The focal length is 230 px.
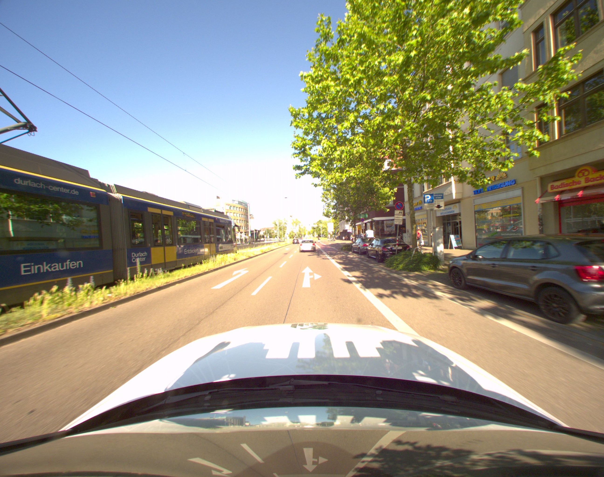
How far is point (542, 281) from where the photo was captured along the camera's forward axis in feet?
13.6

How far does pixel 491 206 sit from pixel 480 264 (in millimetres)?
11533

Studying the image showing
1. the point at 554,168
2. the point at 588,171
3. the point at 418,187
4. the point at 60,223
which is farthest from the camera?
the point at 418,187

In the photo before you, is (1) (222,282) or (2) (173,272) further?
(2) (173,272)

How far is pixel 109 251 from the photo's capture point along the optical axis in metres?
6.64

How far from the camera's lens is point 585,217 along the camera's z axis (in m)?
10.5

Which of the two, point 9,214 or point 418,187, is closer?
point 9,214

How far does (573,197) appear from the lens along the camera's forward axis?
9.41 m

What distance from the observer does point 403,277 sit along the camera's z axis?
828 cm

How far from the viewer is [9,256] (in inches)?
173

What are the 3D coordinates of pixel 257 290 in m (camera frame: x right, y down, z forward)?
(-1.42, 1.54, 6.56)

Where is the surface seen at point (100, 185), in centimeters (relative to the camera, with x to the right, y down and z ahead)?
(-613, -151, 674)

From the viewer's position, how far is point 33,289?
4758 millimetres

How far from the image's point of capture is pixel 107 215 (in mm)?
6679

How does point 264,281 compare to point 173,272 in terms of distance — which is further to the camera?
point 173,272

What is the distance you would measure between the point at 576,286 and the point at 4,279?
10009mm

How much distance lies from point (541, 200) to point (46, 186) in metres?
18.1

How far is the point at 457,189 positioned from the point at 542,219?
608cm

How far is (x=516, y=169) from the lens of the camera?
1218 cm

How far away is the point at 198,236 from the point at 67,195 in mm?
6570

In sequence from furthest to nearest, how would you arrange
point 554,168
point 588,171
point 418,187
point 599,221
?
point 418,187
point 599,221
point 554,168
point 588,171

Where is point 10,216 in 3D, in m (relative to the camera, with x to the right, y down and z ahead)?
(-8.23, -0.57, 6.28)

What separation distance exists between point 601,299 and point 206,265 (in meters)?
11.8
